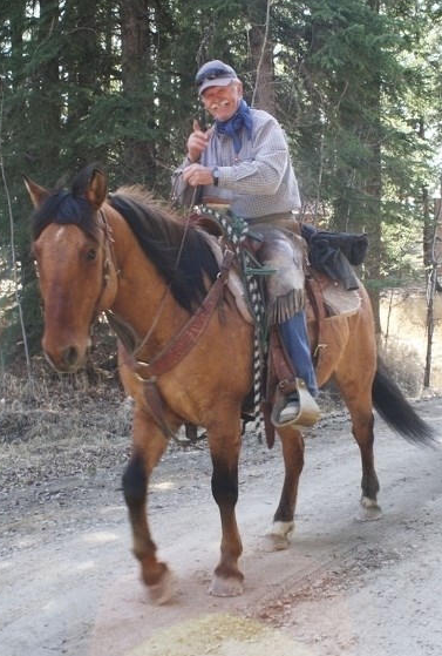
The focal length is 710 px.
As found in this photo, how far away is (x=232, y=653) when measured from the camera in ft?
11.6

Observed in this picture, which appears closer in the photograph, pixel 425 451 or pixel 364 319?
pixel 364 319

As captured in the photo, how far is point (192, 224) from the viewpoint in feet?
14.7

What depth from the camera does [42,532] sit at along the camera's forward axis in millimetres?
5685

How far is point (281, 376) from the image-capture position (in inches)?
175

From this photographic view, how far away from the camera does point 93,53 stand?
39.9ft

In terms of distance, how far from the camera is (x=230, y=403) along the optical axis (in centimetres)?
422

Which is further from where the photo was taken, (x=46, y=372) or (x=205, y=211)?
(x=46, y=372)

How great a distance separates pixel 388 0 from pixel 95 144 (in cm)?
585

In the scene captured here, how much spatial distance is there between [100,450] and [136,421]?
4.35 m

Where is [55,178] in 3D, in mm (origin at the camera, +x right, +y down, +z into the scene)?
(-2614, -2354, 11299)

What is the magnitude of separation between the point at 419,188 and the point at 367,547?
402 inches

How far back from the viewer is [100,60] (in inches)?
483

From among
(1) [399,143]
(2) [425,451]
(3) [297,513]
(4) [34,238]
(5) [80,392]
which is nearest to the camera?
(4) [34,238]

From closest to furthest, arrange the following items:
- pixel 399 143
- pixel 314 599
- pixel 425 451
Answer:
pixel 314 599
pixel 425 451
pixel 399 143

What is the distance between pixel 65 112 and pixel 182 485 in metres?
7.18

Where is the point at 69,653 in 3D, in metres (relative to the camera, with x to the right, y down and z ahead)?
(-0.77, 1.66, 3.65)

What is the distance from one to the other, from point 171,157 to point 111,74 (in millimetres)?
2175

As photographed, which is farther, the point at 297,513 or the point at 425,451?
the point at 425,451

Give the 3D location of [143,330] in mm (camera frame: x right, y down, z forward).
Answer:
(-435, 13, 4016)

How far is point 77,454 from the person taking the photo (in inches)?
327

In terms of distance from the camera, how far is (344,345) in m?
5.50

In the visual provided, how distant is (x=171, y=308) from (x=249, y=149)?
1.19 metres
